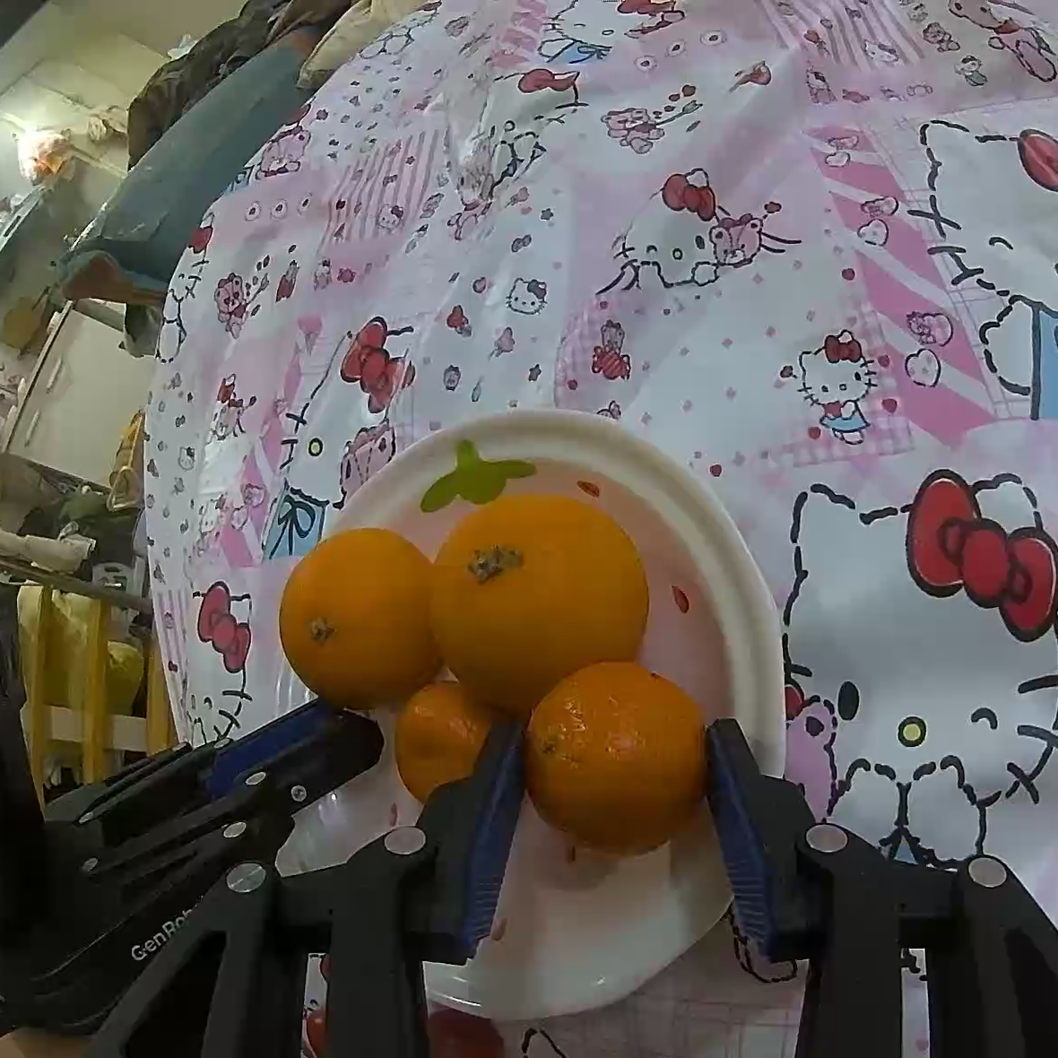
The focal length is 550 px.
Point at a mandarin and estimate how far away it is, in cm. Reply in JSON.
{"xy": [542, 588], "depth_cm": 13.1}
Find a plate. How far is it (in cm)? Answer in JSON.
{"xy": [586, 928], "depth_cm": 14.1}
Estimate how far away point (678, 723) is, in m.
0.11
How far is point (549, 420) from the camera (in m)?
0.17
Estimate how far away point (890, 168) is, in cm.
13.9
